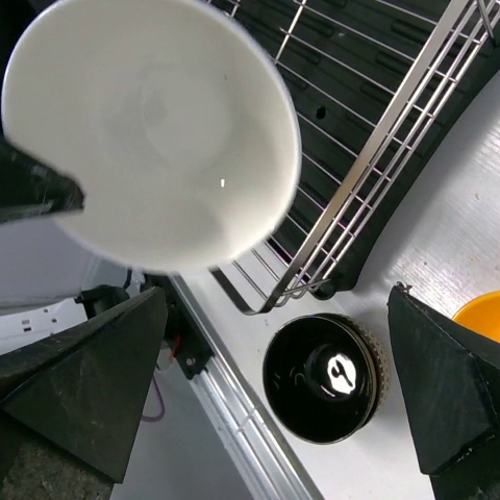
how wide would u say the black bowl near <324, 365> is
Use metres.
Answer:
In reality, the black bowl near <324, 365> is 0.113 m wide.
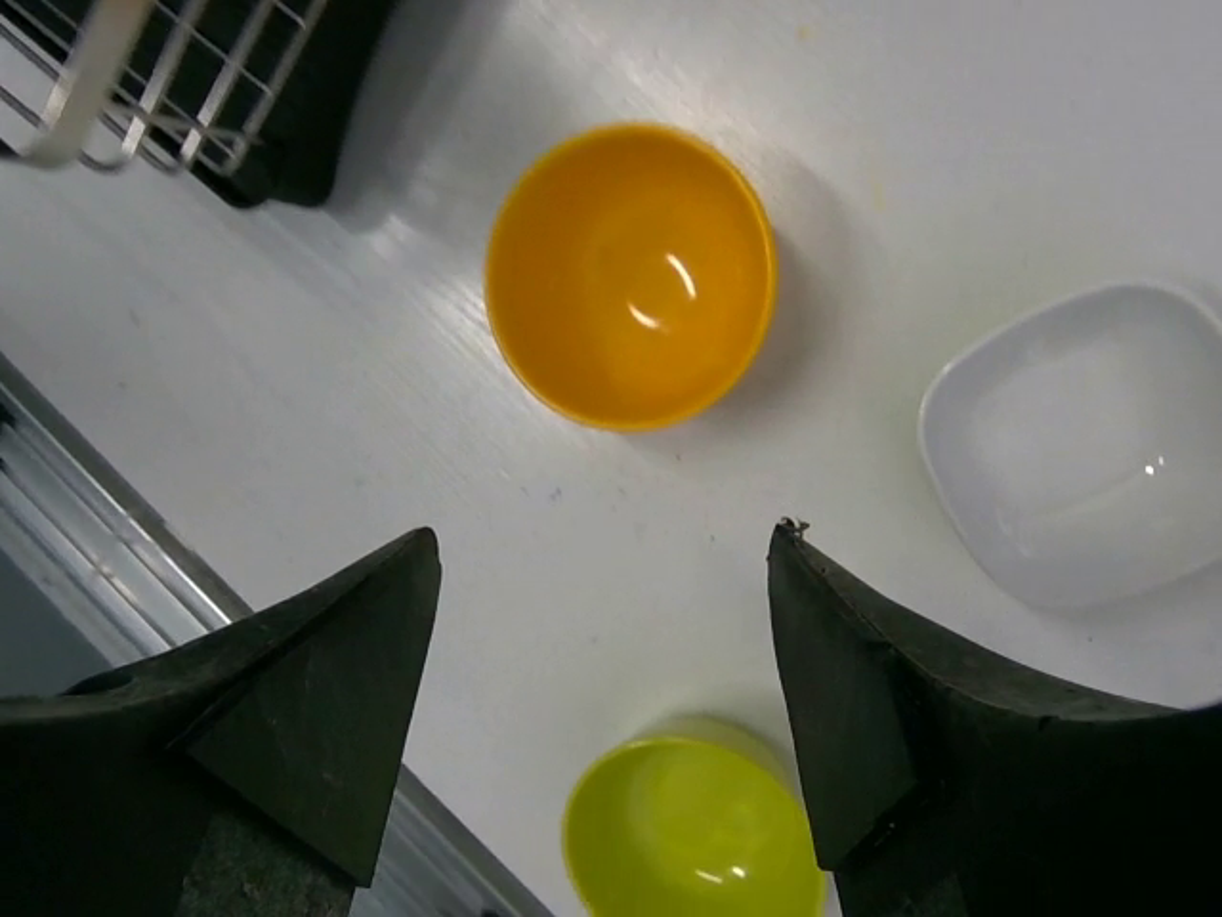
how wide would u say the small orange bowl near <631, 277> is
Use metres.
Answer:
In reality, the small orange bowl near <631, 277> is 0.110 m wide.
